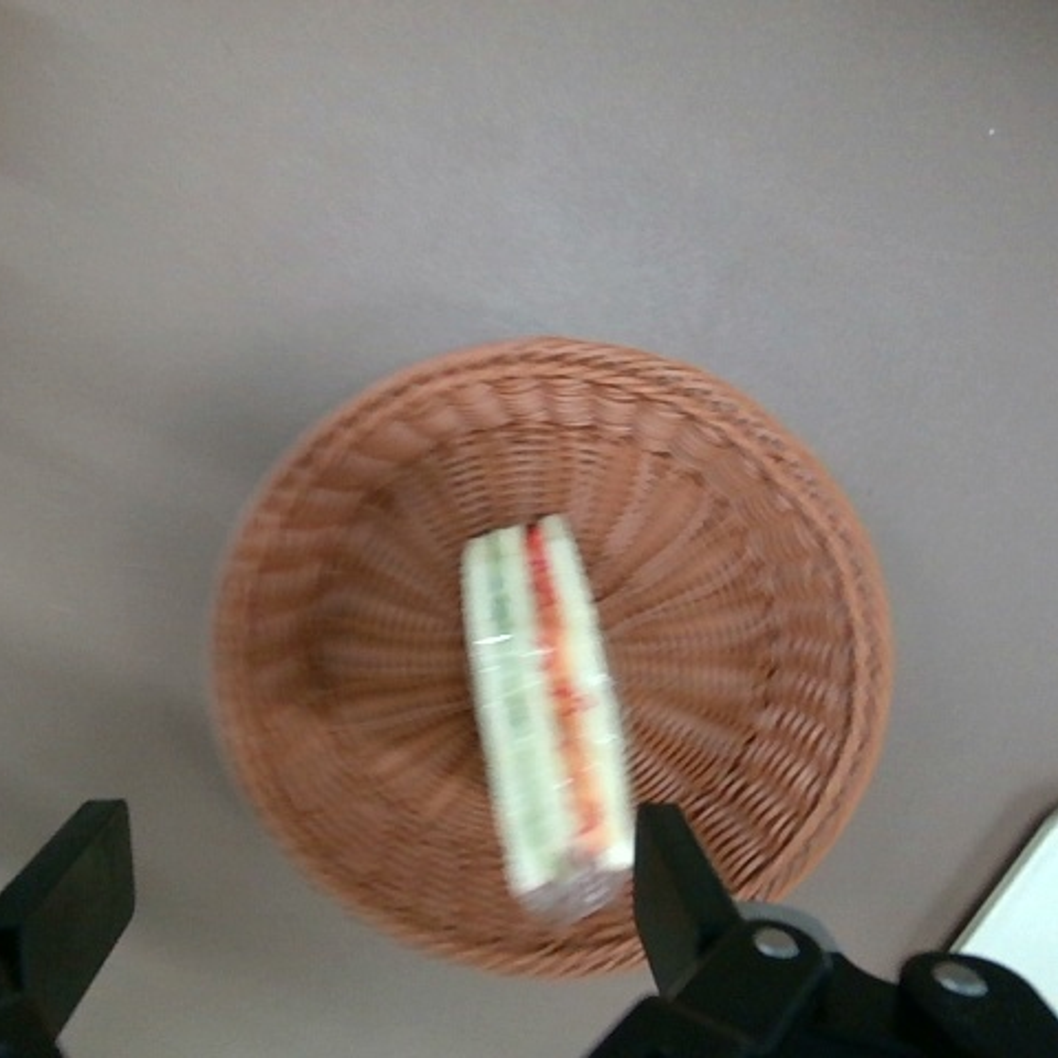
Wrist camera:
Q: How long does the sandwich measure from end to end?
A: 16.0 cm
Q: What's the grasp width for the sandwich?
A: 5.4 cm
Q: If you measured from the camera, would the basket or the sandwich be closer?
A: the sandwich
